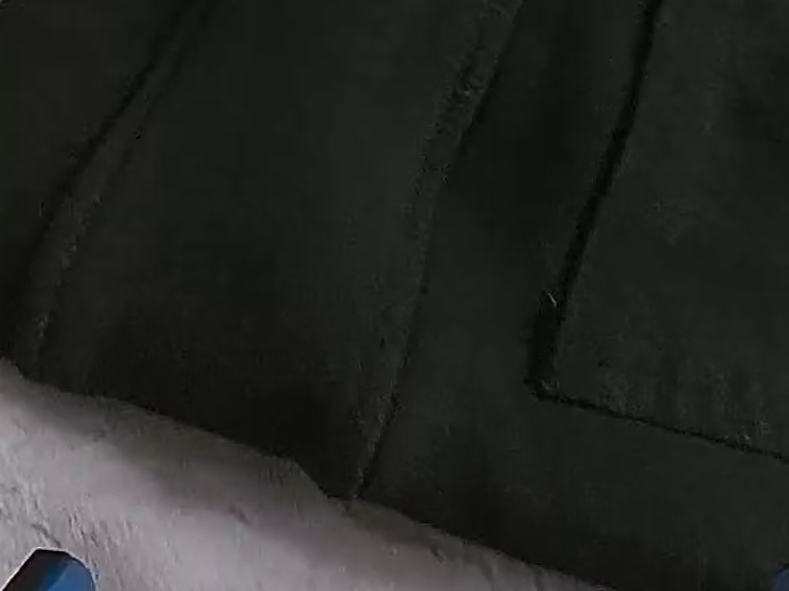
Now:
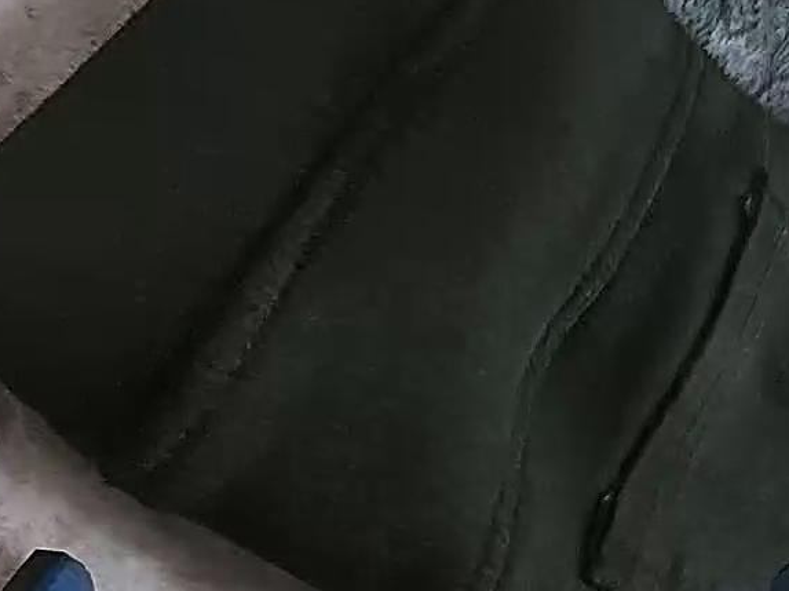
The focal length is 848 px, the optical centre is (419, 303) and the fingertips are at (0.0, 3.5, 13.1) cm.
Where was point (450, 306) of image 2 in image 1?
[290, 145]
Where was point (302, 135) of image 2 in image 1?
[132, 42]
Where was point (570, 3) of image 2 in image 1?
out of view
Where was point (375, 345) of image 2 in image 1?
[216, 201]
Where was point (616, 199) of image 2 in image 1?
out of view
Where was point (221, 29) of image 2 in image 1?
out of view
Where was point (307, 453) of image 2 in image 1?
[167, 314]
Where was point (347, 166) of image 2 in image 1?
[173, 54]
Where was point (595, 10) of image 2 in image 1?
out of view
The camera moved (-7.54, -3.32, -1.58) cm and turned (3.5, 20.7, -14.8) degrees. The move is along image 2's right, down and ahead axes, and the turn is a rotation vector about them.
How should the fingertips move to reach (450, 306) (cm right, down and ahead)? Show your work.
In image 1: (290, 145)
Lens distortion: small
Without the rotation = (290, 145) rotated by (-3.5, -20.7, 14.8) degrees = (-4, 109)
Disparity in x = -4 - 450 = -454 px
Pixels from centre = -4 - 419 = -423 px
Depth = (focal length × move right - pixels from centre × move ahead) / disparity = (848 × (-7.54) - (-423) × (-1.58)) / (-454) = (-6393.92 - 668.34) / (-454) = -7062.26 / (-454) = 15.6 cm
Right of the camera = (x - centre x) × depth / focal length = (450 - 419) × 15.6 / 848 = 0.6 cm
Down from the camera = (y - centre y) × depth / focal length = (306 - 303) × 15.6 / 848 = 0.1 cm
Offset = (right, down, depth) - fingertips = (0.6, 0.1, 15.6) - (0.0, 3.5, 13.1) = (0.6, -3.4, 2.5) cm
If I closed now, would that point be between the fingertips? no
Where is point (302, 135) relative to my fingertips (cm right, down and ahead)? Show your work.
In image 1: (132, 42)
Lens distortion: significant, but it mostly cancels in the depth
Without the rotation = (132, 42) rotated by (-3.5, -20.7, 14.8) degrees = (-168, -68)
Disparity in x = -168 - 302 = -470 px
Pixels from centre = -168 - 419 = -587 px
Depth = (focal length × move right - pixels from centre × move ahead) / disparity = (848 × (-7.54) - (-587) × (-1.58)) / (-470) = (-6393.92 - 927.46) / (-470) = -7321.38 / (-470) = 15.6 cm
Right of the camera = (x - centre x) × depth / focal length = (302 - 419) × 15.6 / 848 = -2.2 cm
Down from the camera = (y - centre y) × depth / focal length = (135 - 303) × 15.6 / 848 = -3.1 cm
Offset = (right, down, depth) - fingertips = (-2.2, -3.1, 15.6) - (0.0, 3.5, 13.1) = (-2.2, -6.6, 2.5) cm
If I closed now, would that point be between the fingertips? no
